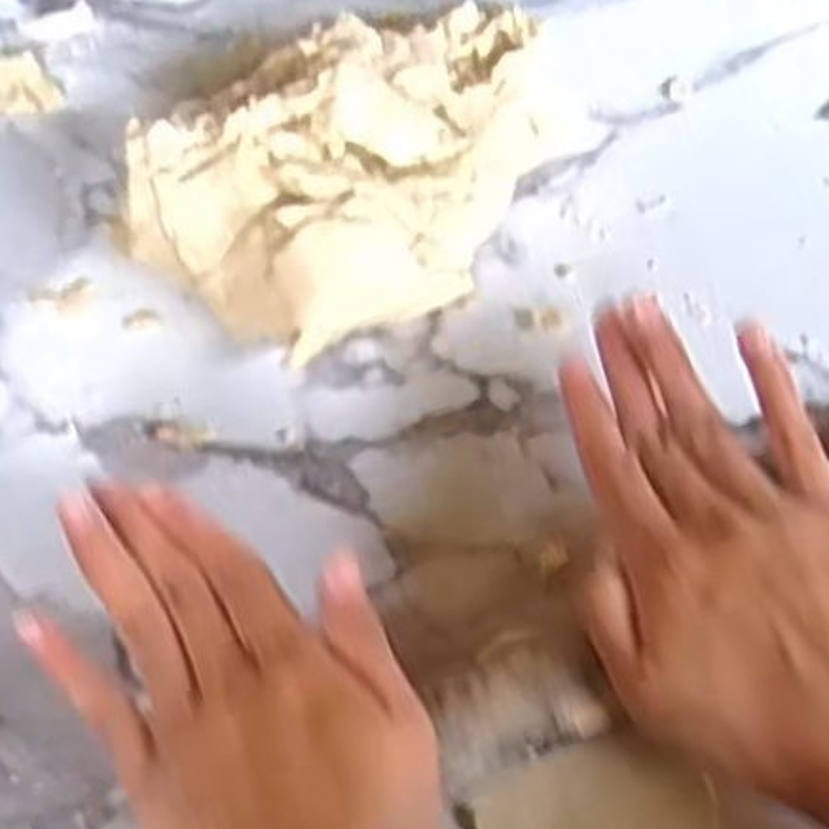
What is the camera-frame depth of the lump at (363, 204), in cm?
44.9
